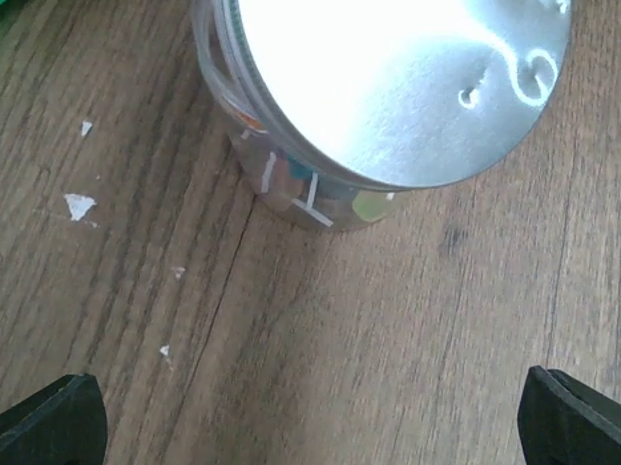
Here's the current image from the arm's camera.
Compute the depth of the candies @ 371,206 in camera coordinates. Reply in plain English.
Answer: It's about 9.3 inches away.
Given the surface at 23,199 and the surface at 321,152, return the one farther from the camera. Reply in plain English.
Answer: My answer is the surface at 23,199.
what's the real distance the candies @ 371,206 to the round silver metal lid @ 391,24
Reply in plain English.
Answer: They're about 5.3 inches apart.
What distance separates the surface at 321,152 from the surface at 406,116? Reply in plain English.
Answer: It comes to 0.8 inches.
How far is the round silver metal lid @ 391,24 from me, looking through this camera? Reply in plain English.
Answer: Its depth is about 4.1 inches.
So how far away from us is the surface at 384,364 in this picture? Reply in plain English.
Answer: Roughly 8.5 inches from the viewpoint.
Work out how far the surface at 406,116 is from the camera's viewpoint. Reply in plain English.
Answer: Roughly 4.2 inches.
